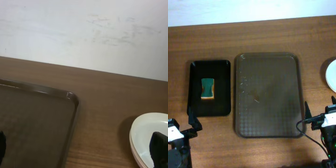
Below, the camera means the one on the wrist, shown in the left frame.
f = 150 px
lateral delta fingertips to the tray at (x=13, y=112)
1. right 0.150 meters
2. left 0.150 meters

2

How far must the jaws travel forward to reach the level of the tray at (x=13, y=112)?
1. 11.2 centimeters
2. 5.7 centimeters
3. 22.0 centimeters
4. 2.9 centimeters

3

